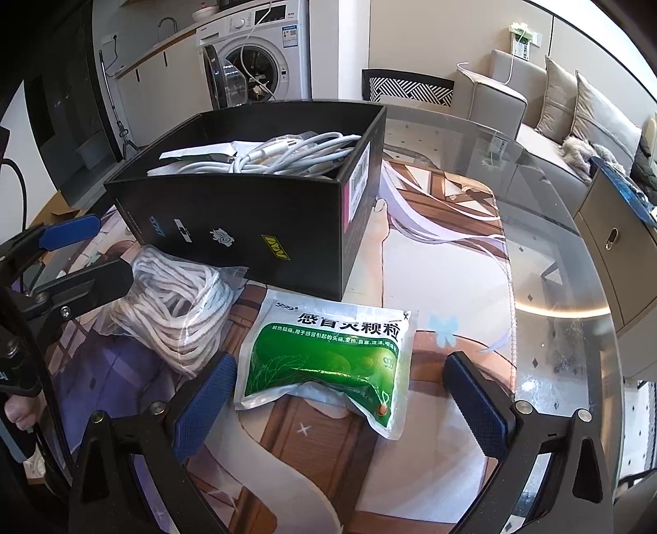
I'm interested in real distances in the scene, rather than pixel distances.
Tell me how far it is between the point at x=210, y=184 and the point at x=308, y=332. Round it. Answer in a sentence. Answer: That's roughly 8 cm.
hey which is further back, the point at x=519, y=341 or the point at x=210, y=184
Answer in a sentence. Answer: The point at x=519, y=341 lies farther out.
please estimate depth for the point at x=449, y=184
Round it. Tell me briefly. Answer: Around 21 cm.
how far apart the point at x=449, y=184 and the point at x=257, y=404
Round it. Tell me briefly. Answer: About 23 cm apart.
Of the point at x=387, y=249 and the point at x=257, y=404, which lies nearer to the camera? Answer in a sentence. Answer: The point at x=257, y=404 is the nearer one.
If I drew a straight line from the point at x=273, y=451 to the point at x=387, y=249, how long would it be? Round it. Tell me briefly. Answer: Looks like 13 cm.
Along the viewing direction, how far away is the point at x=273, y=451? Round it. Tell me briefly. Answer: About 9 cm from the camera.
